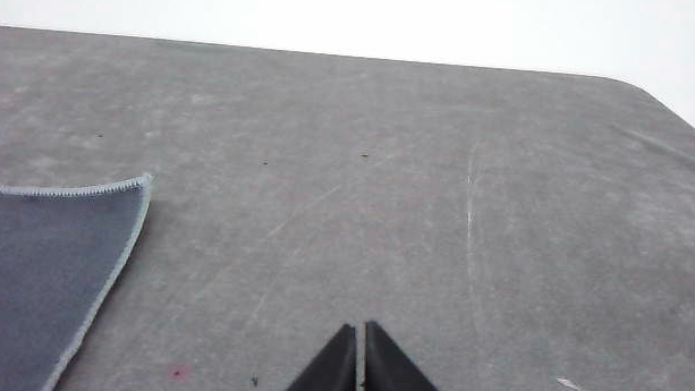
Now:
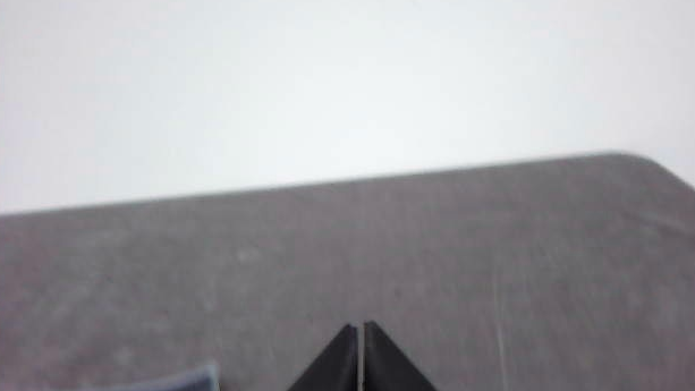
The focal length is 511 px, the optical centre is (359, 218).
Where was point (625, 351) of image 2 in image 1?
[598, 237]
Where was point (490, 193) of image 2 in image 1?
[475, 90]
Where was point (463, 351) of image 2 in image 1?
[428, 214]
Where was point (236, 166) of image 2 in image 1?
[203, 13]
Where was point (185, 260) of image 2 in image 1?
[130, 92]
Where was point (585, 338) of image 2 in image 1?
[559, 220]
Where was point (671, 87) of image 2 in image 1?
[679, 16]
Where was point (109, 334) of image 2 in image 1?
[28, 142]
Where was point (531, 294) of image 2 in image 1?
[507, 177]
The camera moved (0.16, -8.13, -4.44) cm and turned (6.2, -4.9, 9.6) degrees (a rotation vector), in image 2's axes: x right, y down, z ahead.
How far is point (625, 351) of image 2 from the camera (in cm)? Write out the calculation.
Same point in image 1: (598, 237)
Lens distortion: small
With the camera's turn undone = (598, 237) rotated by (-6.2, 4.9, -9.6) degrees = (660, 249)
Disparity in y = 249 - 351 = -102 px
Pixels from centre = 249 - 218 = 31 px
Depth = (focal length × move down - pixels from centre × move ahead) / disparity = (511 × (-8.13) - 31 × (-4.44)) / (-102) = (-4154.43 - (-137.64)) / (-102) = -4016.79 / (-102) = 39.4 cm
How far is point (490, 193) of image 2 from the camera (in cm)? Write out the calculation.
Same point in image 1: (475, 90)
Lens distortion: small
With the camera's turn undone = (475, 90) rotated by (-6.2, 4.9, -9.6) degrees = (500, 124)
Disparity in y = 124 - 193 = -69 px
Pixels from centre = 124 - 218 = -94 px
Depth = (focal length × move down - pixels from centre × move ahead) / disparity = (511 × (-8.13) - (-94) × (-4.44)) / (-69) = (-4154.43 - 417.36) / (-69) = -4571.79 / (-69) = 66.3 cm
